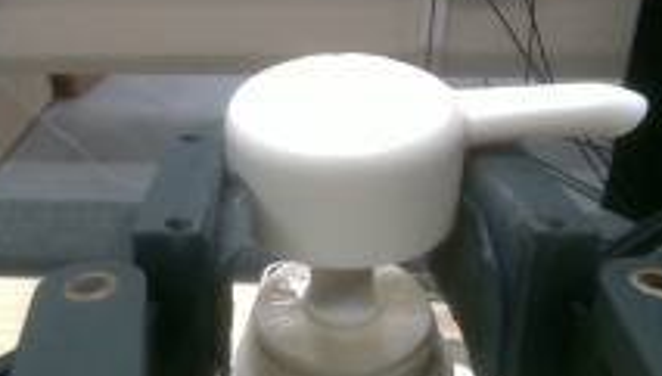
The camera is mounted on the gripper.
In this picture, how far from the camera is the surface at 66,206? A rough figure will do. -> About 1.7 m
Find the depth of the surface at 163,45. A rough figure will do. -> About 1.5 m
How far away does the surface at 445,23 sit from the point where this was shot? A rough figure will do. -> About 1.4 m
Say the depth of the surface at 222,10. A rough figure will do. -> About 1.4 m
